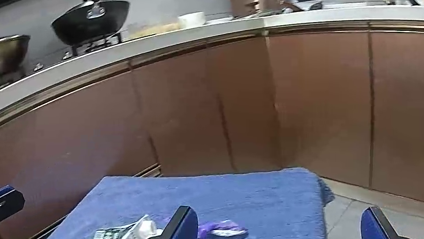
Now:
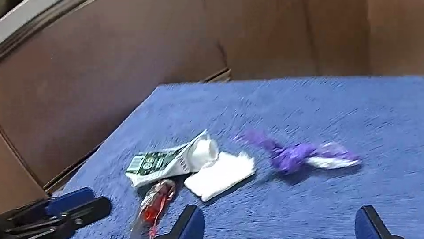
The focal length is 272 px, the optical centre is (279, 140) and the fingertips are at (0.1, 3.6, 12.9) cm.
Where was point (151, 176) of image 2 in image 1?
out of view
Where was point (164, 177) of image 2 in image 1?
out of view
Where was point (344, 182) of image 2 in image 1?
out of view
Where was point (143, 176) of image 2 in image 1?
out of view
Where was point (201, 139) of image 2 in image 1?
[144, 220]
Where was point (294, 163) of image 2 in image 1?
[204, 234]
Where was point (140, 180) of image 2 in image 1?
out of view
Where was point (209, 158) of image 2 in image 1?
[150, 233]
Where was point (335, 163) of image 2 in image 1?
[230, 232]
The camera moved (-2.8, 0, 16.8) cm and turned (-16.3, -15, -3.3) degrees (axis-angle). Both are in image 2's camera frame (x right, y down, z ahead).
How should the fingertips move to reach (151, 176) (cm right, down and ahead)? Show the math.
Same point in image 1: out of view, so can't triangulate
Depth ≈ 29.6 cm
Right of the camera ≈ -15.3 cm
Down from the camera ≈ 4.3 cm
From the fingertips = (right, down, depth) - fingertips = (-15.3, 4.3, 29.6) - (0.1, 3.6, 12.9) = (-15.4, 0.7, 16.7) cm
Between the fingers? no
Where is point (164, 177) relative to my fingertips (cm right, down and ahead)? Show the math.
Same point in image 1: out of view, so can't triangulate
Depth ≈ 29.5 cm
Right of the camera ≈ -13.5 cm
Down from the camera ≈ 4.4 cm
From the fingertips = (right, down, depth) - fingertips = (-13.5, 4.4, 29.5) - (0.1, 3.6, 12.9) = (-13.6, 0.8, 16.6) cm
Between the fingers? no
